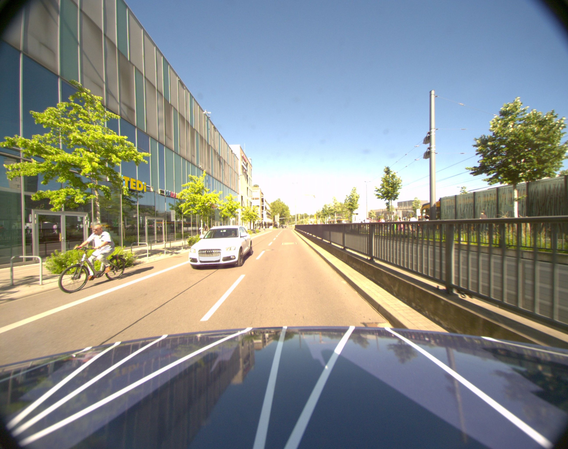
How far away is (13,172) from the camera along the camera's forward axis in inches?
280

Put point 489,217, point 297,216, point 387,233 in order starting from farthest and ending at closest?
point 297,216
point 489,217
point 387,233

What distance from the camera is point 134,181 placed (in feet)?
47.1

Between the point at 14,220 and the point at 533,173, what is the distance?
2081 centimetres

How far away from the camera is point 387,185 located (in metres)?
17.8

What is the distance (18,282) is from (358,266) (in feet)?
35.9

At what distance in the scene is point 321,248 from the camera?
11.6m

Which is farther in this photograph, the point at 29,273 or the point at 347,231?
the point at 29,273

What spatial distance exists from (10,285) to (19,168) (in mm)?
5318

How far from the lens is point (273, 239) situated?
77.5 feet

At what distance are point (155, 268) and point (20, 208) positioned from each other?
19.7 feet

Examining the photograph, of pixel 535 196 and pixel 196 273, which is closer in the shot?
pixel 196 273

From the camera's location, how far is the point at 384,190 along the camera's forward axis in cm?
1846

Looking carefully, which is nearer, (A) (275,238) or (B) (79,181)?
(B) (79,181)

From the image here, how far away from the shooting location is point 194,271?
297 inches

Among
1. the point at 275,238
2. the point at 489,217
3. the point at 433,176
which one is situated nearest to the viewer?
the point at 489,217

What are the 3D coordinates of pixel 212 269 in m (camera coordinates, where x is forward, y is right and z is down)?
(8.06, -2.93, 1.73)

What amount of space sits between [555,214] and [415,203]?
33.4 meters

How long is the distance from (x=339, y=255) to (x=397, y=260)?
11.6 feet

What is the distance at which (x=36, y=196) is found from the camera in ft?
21.7

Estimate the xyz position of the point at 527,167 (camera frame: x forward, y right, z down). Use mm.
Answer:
(7464, 9064, -2201)

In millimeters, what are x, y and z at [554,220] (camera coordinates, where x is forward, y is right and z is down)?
(7819, 10573, -236)

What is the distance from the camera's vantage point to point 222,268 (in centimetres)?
710
